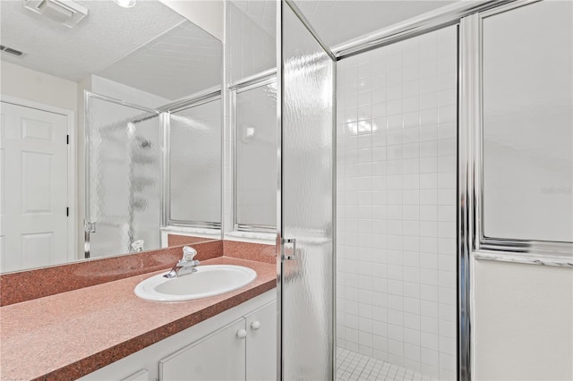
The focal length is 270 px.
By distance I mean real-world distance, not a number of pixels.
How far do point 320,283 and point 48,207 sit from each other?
3.65ft

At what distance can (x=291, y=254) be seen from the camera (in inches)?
35.3

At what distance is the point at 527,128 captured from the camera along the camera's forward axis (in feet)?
3.85

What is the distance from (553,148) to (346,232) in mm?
1371

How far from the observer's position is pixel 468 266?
1.19m

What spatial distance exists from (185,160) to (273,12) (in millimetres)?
1190

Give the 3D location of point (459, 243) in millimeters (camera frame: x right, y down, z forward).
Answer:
(799, 246, 1243)

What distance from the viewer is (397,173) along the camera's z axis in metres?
2.01

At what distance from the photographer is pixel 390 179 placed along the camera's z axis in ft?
6.68

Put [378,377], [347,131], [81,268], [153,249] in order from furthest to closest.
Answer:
[347,131], [378,377], [153,249], [81,268]

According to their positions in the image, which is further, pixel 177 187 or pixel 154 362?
pixel 177 187

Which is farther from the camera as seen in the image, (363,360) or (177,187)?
(363,360)

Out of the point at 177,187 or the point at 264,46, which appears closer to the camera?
the point at 177,187

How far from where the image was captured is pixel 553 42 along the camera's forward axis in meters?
1.12

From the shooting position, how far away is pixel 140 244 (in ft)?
4.43

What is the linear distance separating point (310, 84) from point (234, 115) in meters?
0.91

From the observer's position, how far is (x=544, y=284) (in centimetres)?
111

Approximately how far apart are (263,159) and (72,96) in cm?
104

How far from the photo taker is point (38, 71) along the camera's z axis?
1.02 metres

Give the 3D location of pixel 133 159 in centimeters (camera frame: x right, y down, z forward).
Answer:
(-77, -16, 136)

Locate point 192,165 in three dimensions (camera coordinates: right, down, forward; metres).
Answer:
(-0.59, -0.16, 1.70)

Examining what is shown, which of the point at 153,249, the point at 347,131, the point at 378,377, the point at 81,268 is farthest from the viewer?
the point at 347,131

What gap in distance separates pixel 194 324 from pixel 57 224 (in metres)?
0.68
